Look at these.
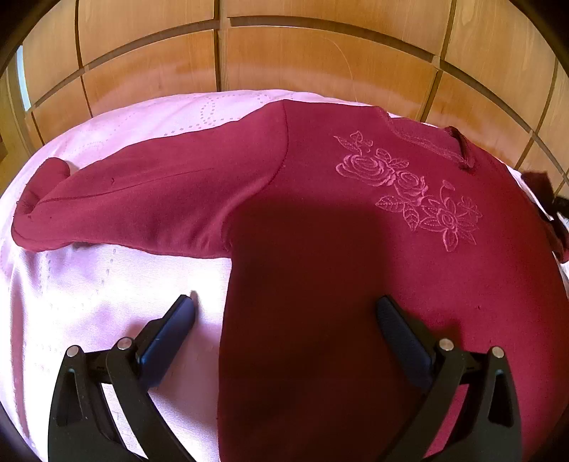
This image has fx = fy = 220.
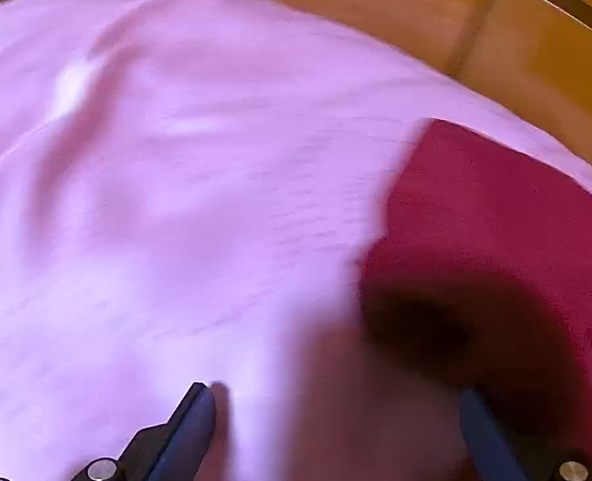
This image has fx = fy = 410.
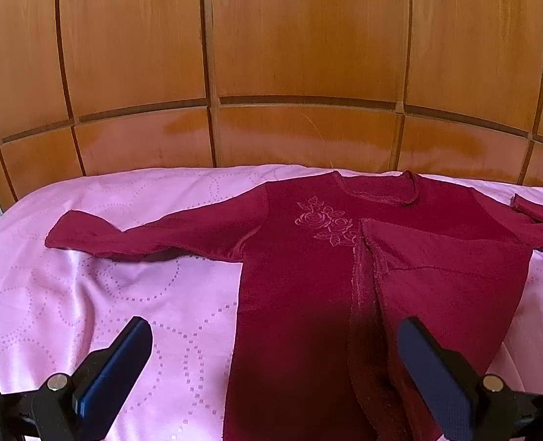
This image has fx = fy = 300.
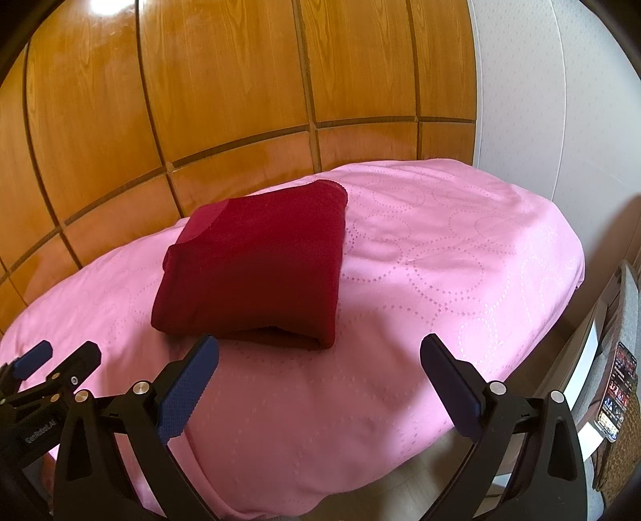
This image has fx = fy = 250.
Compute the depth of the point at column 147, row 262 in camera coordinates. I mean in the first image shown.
Approx. 109 mm
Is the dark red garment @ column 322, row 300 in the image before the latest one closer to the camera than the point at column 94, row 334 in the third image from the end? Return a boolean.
False
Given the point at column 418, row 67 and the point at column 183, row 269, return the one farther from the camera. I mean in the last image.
The point at column 418, row 67
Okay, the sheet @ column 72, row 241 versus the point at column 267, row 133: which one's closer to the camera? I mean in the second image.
The sheet @ column 72, row 241
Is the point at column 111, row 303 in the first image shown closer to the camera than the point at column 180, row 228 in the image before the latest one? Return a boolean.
True
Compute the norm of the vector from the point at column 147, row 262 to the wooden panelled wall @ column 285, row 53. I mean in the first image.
Approx. 375 mm
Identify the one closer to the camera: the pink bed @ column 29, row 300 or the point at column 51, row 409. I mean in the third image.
The point at column 51, row 409
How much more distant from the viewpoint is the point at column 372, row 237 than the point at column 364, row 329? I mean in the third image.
Approx. 91 mm
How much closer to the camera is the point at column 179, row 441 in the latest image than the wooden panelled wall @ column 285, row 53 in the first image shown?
126 mm
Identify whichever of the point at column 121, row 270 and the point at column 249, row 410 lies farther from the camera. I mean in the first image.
The point at column 121, row 270
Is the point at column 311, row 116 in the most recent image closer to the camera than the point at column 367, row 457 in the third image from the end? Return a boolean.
False
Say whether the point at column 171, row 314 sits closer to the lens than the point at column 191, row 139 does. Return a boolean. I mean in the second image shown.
True
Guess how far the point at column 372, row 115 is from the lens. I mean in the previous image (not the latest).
Approx. 561 mm
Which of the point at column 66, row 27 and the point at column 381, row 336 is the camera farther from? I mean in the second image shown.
The point at column 66, row 27
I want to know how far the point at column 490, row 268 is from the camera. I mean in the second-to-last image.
Approx. 278 mm
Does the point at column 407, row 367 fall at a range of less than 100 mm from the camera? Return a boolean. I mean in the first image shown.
True
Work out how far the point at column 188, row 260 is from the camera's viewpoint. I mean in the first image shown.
Approx. 112 mm
